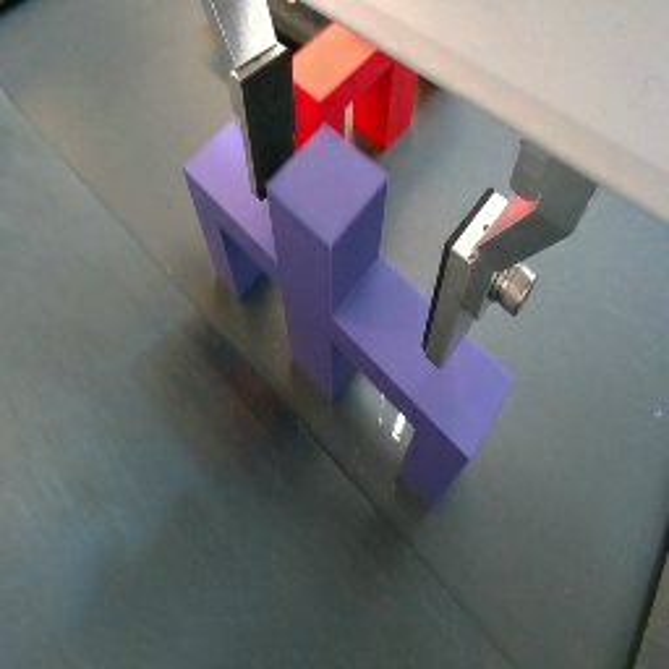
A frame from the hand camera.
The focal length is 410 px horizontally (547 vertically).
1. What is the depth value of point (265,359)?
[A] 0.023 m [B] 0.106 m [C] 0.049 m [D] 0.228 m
[D]
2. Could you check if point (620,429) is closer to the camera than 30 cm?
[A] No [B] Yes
[B]
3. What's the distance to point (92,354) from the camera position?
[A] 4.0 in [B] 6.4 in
[B]
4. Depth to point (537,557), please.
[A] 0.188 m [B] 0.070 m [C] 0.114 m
[A]
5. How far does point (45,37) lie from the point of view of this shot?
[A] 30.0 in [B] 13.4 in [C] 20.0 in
[B]
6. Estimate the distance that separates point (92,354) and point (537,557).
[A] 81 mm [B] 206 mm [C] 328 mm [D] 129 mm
[B]
